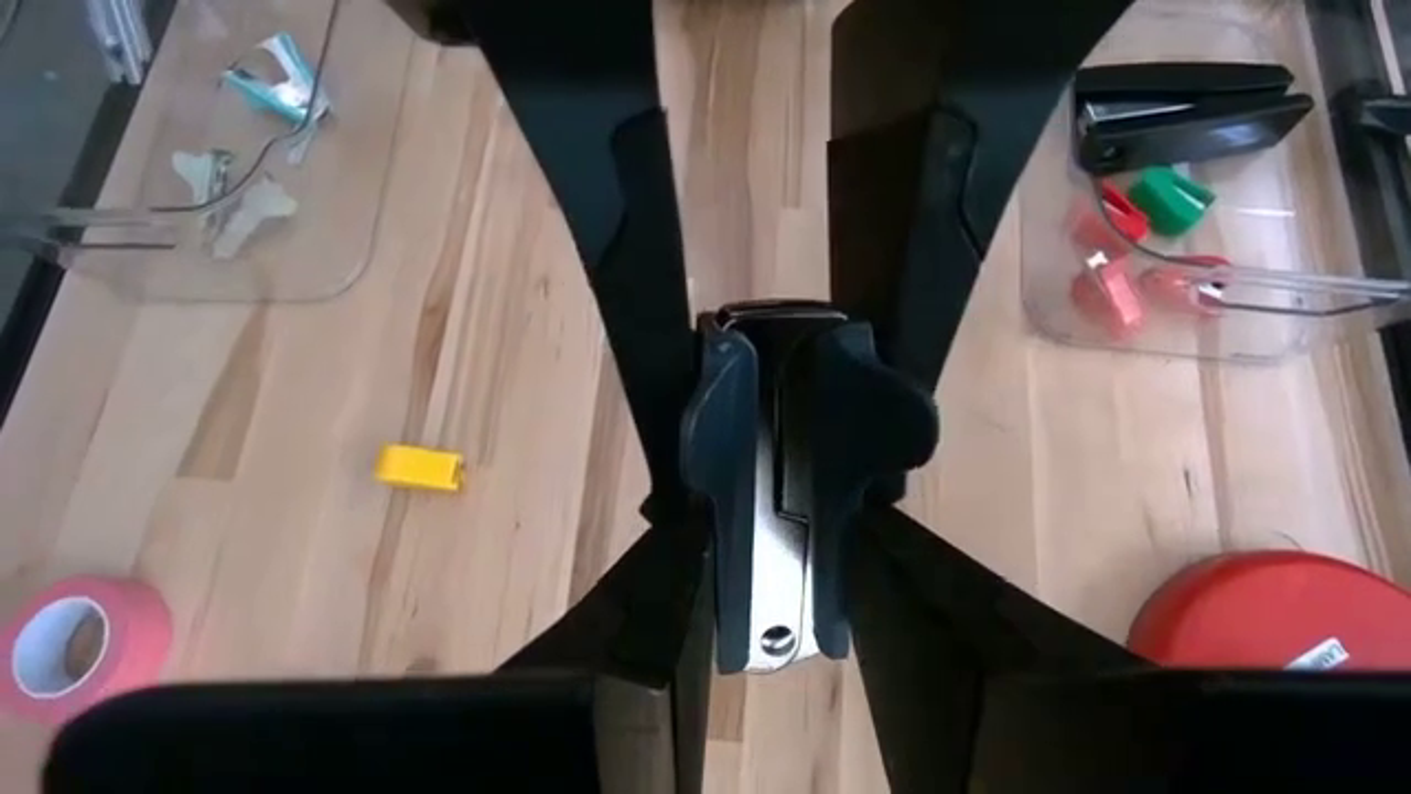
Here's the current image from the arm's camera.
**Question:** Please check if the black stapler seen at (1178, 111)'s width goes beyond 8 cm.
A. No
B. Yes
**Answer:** A

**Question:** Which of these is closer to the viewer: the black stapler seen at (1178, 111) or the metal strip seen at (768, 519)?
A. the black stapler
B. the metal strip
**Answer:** B

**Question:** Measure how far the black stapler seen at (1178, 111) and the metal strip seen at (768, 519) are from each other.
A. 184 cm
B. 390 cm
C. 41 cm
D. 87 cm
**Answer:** C

